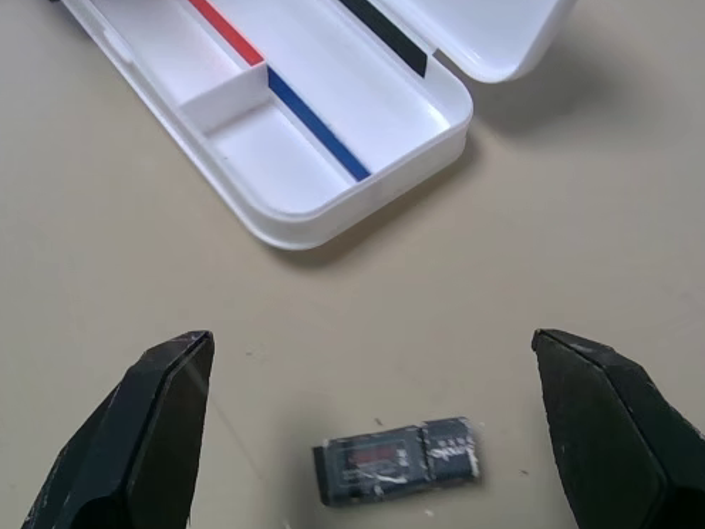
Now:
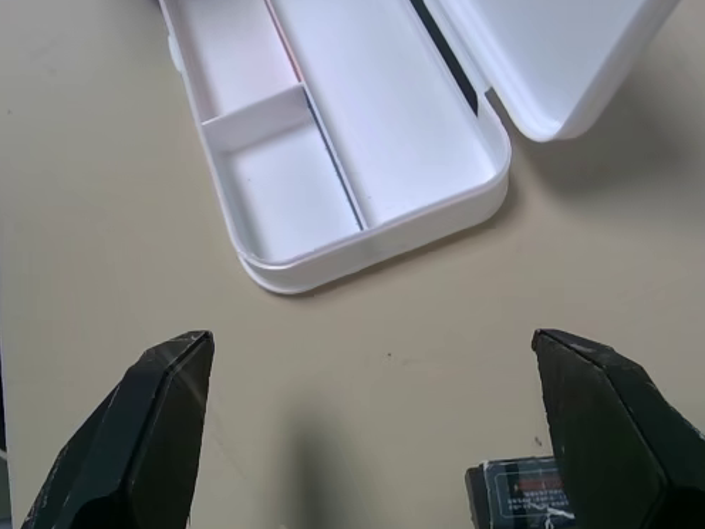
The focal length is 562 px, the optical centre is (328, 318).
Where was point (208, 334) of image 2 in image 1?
on the gripper
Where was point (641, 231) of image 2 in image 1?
[451, 242]
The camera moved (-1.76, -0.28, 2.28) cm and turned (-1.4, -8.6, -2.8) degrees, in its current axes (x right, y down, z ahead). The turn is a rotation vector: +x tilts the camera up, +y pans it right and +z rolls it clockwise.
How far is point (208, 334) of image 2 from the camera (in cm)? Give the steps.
In image 1: it moves with the camera, so can't triangulate
Depth by eye ≈ 11.7 cm
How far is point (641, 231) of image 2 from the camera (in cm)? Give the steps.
In image 1: (451, 242)
Lens distortion: small
With the camera's turn undone = (451, 242) rotated by (1.4, 8.6, 2.8) degrees = (548, 233)
Parallax in x = 548 - 641 = -93 px
Pixels from centre = 548 - 328 = 220 px
Depth = (focal length · move right - pixels from centre · move ahead) / parallax = (562 · (-1.76) - 220 · 2.28) / (-93) = (-989.12 - 501.6) / (-93) = -1490.72 / (-93) = 16.0 cm
